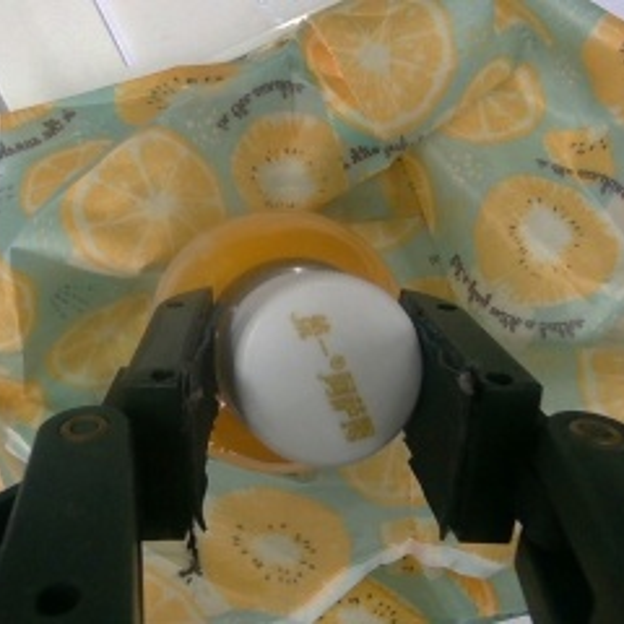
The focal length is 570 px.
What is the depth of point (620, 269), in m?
0.18
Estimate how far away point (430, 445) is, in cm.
8.9
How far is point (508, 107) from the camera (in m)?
0.21
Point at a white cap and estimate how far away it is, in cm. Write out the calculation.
Location: (323, 365)
Opposite edges: (319, 266), (319, 466)
Apparent span = 466 - 266 = 200 px
True span ≈ 3.2 cm
Distance from the camera = focal length × true span / apparent span = 570 × 3.2 / 200 = 9.1 cm
